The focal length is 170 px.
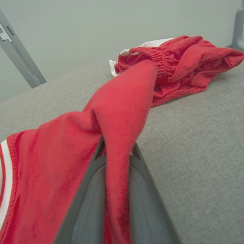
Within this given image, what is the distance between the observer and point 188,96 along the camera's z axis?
242 millimetres

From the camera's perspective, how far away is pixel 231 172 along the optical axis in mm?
158

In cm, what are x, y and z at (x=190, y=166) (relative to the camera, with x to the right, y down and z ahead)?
(6.9, 4.5, 17.4)

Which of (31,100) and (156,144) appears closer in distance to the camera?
(156,144)

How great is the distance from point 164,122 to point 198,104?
0.054 meters

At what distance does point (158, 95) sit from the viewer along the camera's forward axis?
23.2cm

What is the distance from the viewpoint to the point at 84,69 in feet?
1.287

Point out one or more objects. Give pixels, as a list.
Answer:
- fabric (118, 135)

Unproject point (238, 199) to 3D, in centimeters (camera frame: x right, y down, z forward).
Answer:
(9.6, 6.4, 14.1)

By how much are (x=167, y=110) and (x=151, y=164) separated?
0.278 ft

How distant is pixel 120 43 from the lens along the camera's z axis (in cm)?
63.9

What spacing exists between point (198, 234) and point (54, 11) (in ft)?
2.171

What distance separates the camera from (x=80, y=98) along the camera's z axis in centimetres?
30.2

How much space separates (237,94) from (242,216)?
0.502 ft

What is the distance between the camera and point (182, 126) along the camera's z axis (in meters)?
0.208

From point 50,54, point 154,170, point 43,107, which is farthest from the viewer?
point 50,54

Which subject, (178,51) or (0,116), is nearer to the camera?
(178,51)

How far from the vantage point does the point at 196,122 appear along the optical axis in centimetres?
20.9
